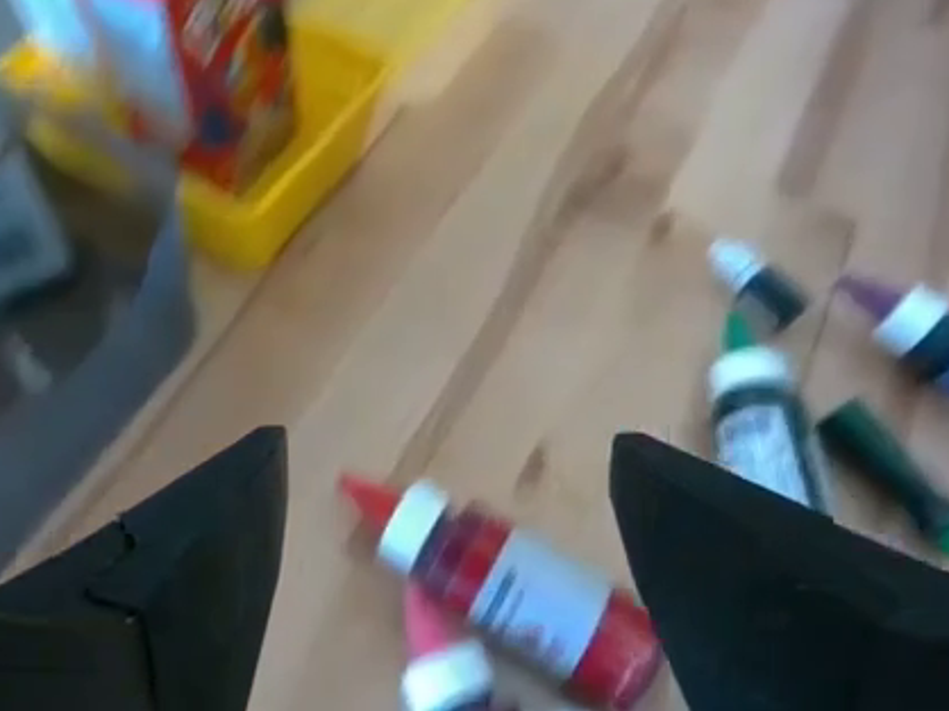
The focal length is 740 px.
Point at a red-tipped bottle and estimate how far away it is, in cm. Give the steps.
Pixel: (532, 598)
Edges: (350, 474), (651, 678)
Span in the image = √((651 - 350)² + (678 - 474)²) = 364 px
Actual span ≈ 11.6 cm
Depth = focal length × actual span / span in the image = 740 × 11.6 / 364 = 23.6 cm
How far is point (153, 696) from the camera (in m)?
0.061
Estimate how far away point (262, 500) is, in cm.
8.9
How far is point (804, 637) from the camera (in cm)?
6.5
